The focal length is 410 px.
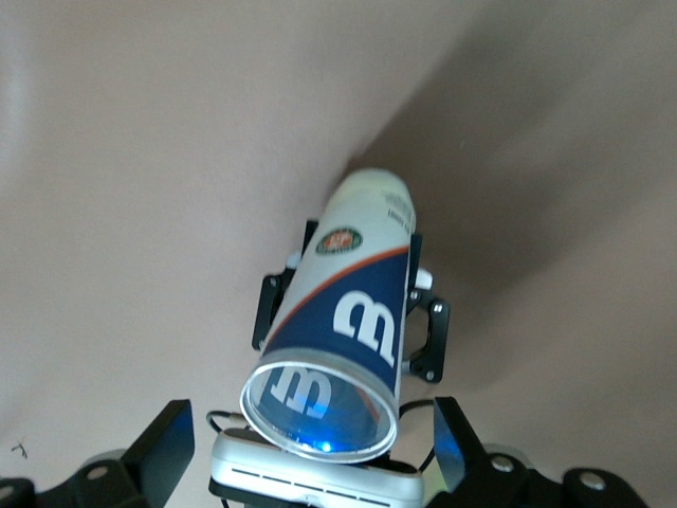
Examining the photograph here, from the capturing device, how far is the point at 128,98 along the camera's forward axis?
338mm

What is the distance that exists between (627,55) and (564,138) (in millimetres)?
58

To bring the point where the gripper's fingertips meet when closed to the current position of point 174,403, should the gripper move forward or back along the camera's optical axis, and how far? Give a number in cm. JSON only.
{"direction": "back", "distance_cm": 2.2}

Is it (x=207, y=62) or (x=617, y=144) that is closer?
(x=617, y=144)

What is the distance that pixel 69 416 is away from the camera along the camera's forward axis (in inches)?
29.79

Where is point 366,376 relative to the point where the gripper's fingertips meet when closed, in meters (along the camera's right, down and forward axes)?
(0.021, -0.011, 0.002)

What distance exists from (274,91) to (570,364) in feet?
1.289

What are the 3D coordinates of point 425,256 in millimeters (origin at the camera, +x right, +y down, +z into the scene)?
(78, 1, 375)

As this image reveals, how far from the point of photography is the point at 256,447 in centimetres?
22.3

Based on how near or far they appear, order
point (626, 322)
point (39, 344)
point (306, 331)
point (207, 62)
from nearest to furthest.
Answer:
point (306, 331) < point (207, 62) < point (626, 322) < point (39, 344)

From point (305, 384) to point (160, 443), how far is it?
0.281 ft

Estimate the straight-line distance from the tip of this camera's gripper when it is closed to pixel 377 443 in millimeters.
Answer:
48

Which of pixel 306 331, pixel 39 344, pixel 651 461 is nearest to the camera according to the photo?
pixel 306 331

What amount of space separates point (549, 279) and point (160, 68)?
1.219ft

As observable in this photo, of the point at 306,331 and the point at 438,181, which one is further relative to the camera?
the point at 438,181

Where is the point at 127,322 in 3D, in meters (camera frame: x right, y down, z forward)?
(-0.277, 0.087, 0.528)

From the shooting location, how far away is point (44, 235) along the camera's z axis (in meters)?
0.459

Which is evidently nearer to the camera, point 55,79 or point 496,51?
point 496,51

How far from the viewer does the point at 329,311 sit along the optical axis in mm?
186

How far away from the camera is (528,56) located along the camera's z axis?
0.263m

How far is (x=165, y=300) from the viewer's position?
48.7 centimetres

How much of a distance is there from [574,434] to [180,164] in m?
0.539

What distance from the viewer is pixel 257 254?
1.359ft

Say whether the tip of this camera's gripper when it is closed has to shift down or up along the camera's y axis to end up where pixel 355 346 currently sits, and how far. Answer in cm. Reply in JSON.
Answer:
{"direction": "up", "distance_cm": 2.1}

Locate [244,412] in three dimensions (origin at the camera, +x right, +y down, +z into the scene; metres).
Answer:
(-0.045, 0.073, 0.191)

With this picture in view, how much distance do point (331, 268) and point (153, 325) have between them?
1.309 ft

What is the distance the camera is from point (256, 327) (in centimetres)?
30.0
